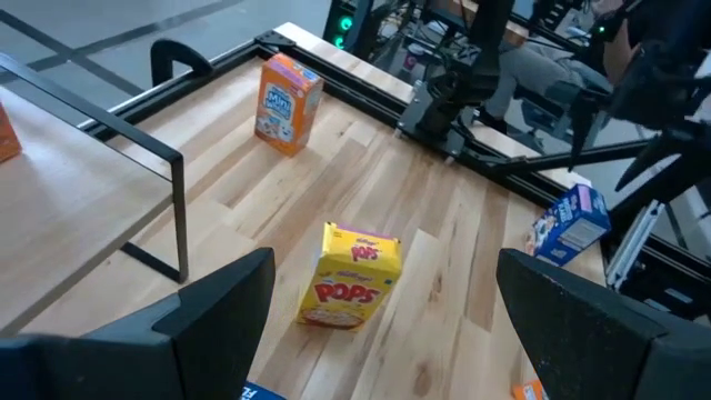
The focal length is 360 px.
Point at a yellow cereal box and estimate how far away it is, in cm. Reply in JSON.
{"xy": [357, 276], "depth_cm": 31.6}
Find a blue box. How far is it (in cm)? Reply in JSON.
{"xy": [571, 226], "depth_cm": 48.2}
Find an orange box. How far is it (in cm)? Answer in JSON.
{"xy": [290, 87], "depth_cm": 46.4}
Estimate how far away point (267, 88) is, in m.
0.483
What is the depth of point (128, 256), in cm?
36.9
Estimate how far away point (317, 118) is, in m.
0.625
